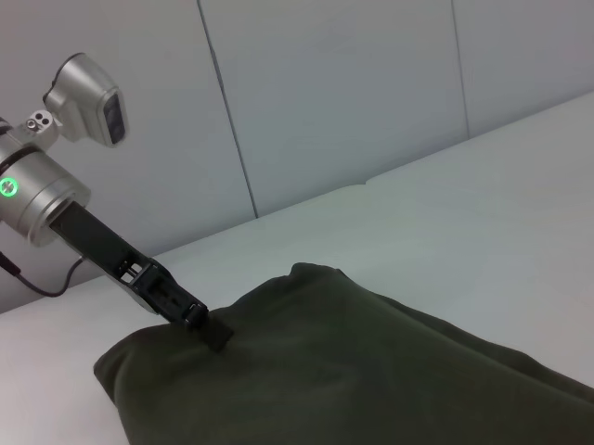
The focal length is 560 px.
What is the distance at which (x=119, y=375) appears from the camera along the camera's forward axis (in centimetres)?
42.5

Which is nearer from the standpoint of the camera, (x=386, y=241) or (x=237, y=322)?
(x=237, y=322)

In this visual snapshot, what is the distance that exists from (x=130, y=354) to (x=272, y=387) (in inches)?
5.15

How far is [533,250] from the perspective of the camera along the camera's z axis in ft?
1.624

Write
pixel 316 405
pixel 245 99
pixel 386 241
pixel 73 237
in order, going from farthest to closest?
pixel 245 99 → pixel 386 241 → pixel 73 237 → pixel 316 405

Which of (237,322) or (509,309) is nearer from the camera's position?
(509,309)

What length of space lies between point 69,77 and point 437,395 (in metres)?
0.352

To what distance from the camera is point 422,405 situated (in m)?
0.338

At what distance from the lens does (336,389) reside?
366mm

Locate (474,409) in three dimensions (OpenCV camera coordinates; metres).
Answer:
(0.099, 0.106, 0.325)

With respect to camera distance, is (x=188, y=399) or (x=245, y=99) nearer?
(x=188, y=399)

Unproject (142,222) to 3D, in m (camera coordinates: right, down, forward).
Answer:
(-0.208, -0.002, 0.734)

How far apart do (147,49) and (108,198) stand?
0.189 metres

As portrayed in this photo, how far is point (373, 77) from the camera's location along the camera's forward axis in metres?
0.824

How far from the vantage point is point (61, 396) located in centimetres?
45.0

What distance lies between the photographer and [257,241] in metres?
0.690

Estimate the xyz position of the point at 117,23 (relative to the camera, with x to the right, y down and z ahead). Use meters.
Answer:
(-0.216, -0.235, 0.662)

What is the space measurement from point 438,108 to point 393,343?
57.0cm

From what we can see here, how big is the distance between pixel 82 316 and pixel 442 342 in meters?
0.383

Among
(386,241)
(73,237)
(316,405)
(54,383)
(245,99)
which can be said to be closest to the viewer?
(316,405)

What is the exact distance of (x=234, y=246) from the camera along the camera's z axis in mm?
694

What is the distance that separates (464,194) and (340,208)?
0.516ft

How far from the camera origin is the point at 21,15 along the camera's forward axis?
24.37 inches
